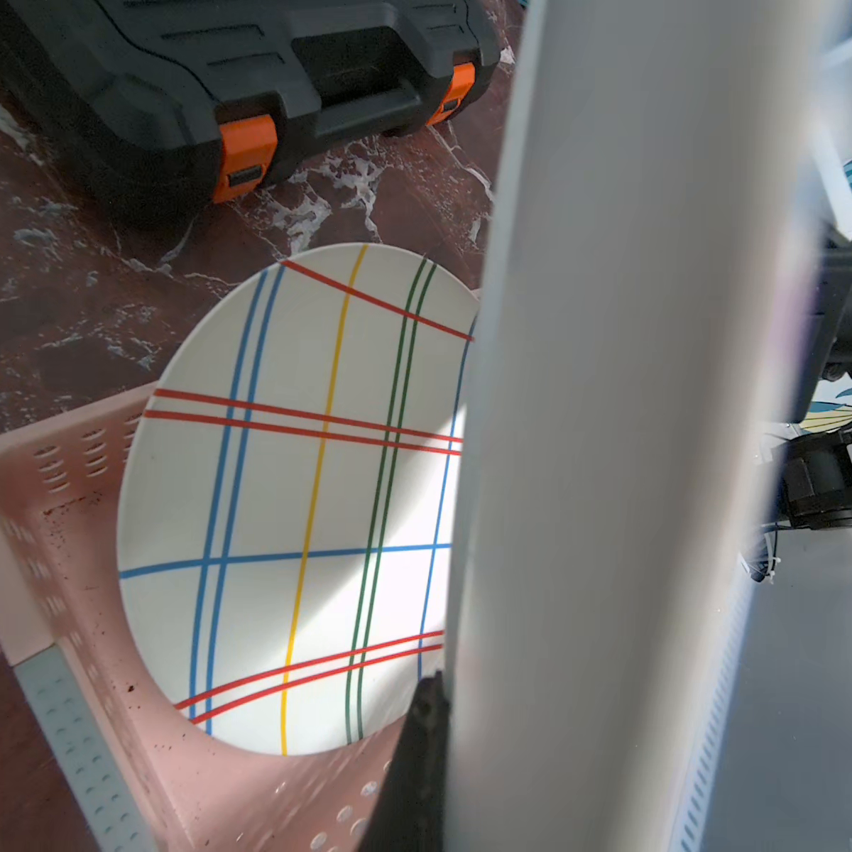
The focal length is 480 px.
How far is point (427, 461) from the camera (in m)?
0.29
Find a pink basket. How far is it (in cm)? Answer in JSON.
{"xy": [30, 492], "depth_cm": 19.6}
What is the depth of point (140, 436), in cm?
17.6
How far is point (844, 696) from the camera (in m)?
0.62
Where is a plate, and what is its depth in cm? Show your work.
Position in the image: (290, 481)
Opposite edges: (263, 753), (313, 250)
Apparent size = sqrt((313 - 263)**2 + (753 - 250)**2) = 505 px
Physical size ~ 22.3 cm
Distance = focal length * physical size / apparent size = 480 * 22.3 / 505 = 21.2 cm
